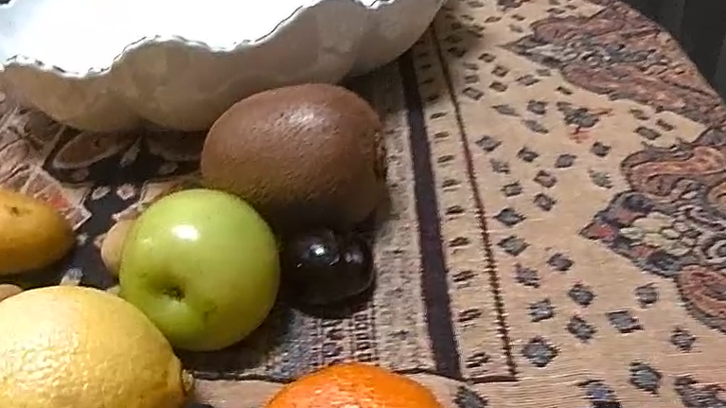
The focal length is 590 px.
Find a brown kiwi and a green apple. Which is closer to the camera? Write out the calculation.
Brown kiwi: pixel (302, 152), depth ≈ 17.5 cm
Green apple: pixel (197, 258), depth ≈ 14.9 cm
Compare the depths: 14.9 < 17.5
Answer: green apple
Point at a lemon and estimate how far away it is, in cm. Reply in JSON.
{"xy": [71, 387], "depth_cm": 11.1}
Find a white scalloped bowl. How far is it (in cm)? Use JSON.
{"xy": [123, 15], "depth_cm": 33.4}
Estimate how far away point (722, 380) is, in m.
0.156
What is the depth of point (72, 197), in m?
0.227
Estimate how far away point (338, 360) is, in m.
0.168
